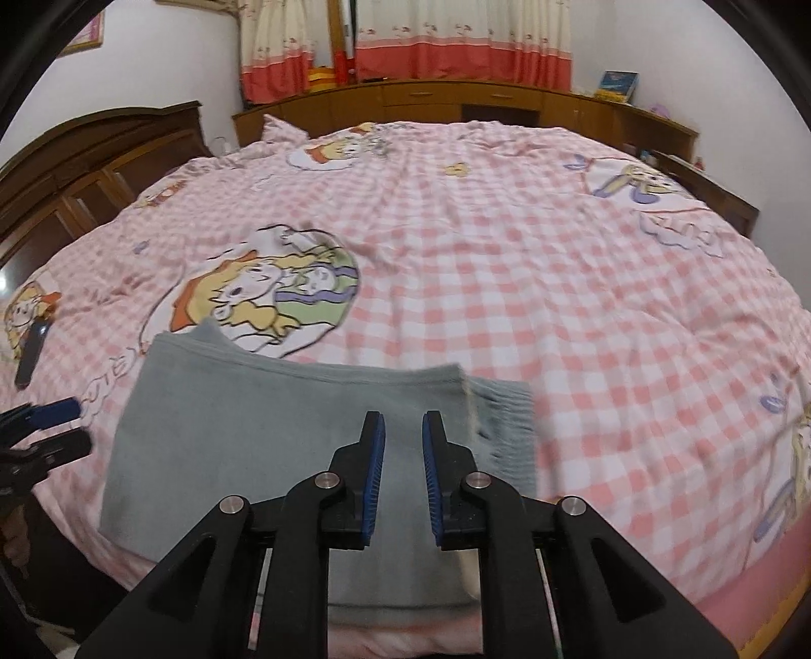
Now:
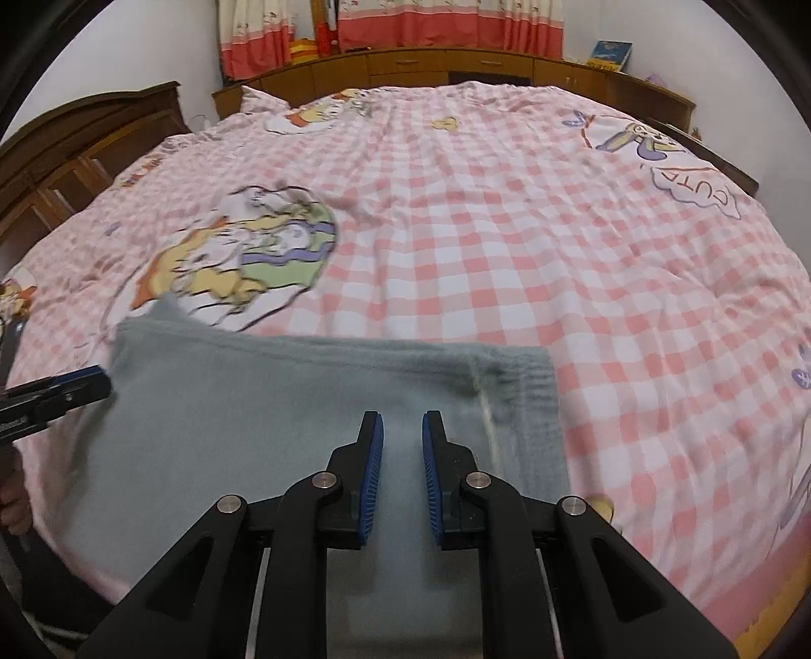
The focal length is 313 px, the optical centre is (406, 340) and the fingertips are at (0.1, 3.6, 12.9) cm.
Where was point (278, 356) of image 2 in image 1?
[307, 377]
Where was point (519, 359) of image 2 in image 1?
[504, 388]
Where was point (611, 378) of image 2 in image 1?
[578, 407]
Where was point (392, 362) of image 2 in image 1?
[398, 380]
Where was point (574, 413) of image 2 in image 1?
[544, 433]
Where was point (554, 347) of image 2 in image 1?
[533, 381]
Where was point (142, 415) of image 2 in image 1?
[181, 423]
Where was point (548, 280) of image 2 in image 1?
[534, 325]
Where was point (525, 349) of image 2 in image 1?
[510, 382]
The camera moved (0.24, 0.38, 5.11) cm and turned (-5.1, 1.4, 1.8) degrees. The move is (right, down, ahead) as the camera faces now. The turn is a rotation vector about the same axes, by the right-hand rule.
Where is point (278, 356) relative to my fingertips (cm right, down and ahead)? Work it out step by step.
Same point in image 1: (307, 377)
Lens distortion: too large to triangulate
Depth ~ 16.1 cm
Right of the camera ~ -7.0 cm
Down from the camera ~ 0.9 cm
From the fingertips = (right, down, depth) - fingertips = (-7.0, 0.9, 16.1) - (0.1, 3.6, 12.9) = (-7.1, -2.7, 3.2) cm
Is that point where the fingertips would close? no
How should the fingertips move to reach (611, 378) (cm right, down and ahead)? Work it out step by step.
Same point in image 1: (578, 407)
Lens distortion: too large to triangulate
Depth ~ 14.5 cm
Right of the camera ~ 11.3 cm
Down from the camera ~ 2.1 cm
From the fingertips = (right, down, depth) - fingertips = (11.3, 2.1, 14.5) - (0.1, 3.6, 12.9) = (11.2, -1.5, 1.6) cm
Is that point where the fingertips would close? no
